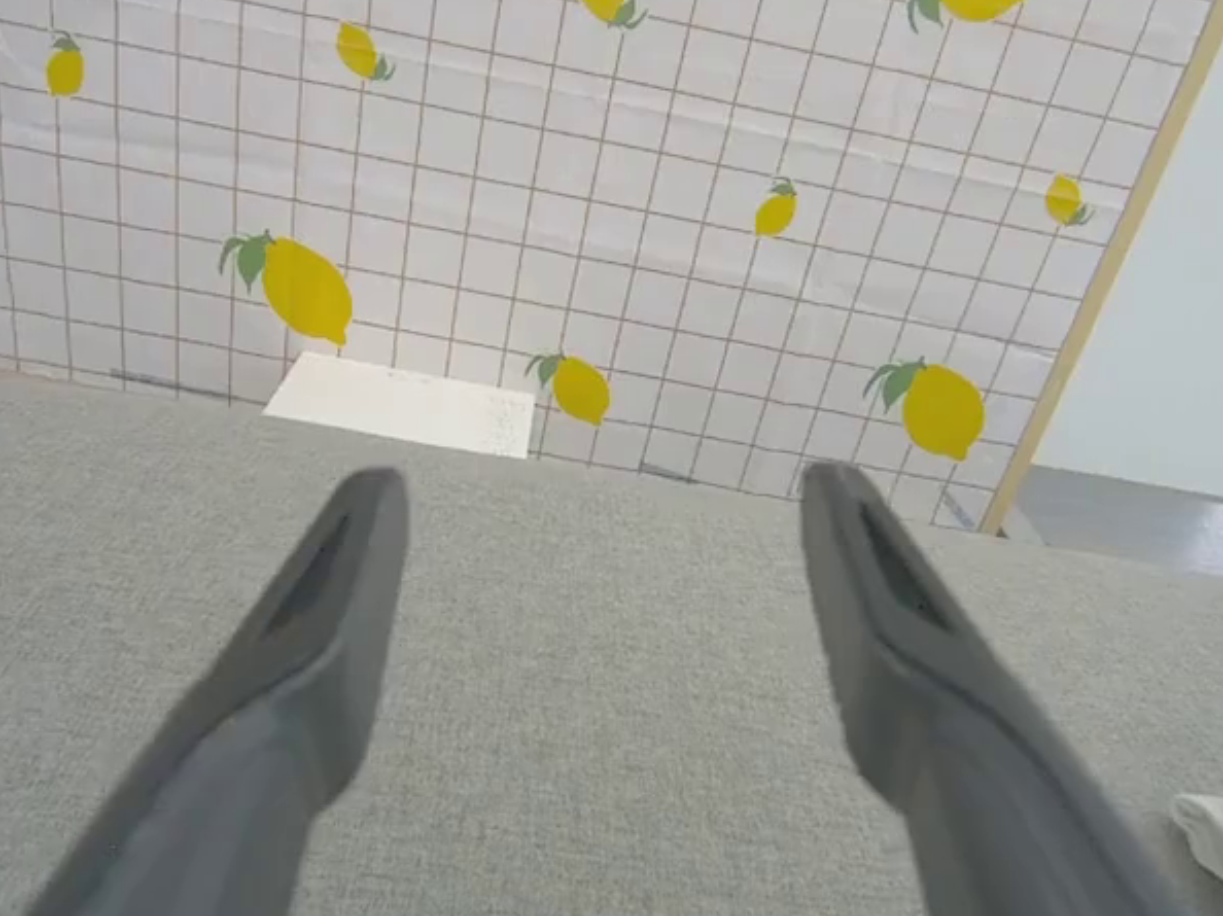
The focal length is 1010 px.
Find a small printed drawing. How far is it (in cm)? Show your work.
Position in the image: (305, 291)
Edge pixels: (242, 237), (347, 327)
Apparent span = sqrt((347 - 242)^2 + (327 - 237)^2) = 138 px
Actual span ≈ 12.2 cm
Depth = focal length * actual span / apparent span = 1010 * 12.2 / 138 = 89.3 cm
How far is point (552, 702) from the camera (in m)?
0.299
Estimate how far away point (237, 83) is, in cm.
84.3
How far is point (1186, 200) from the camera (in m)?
1.041
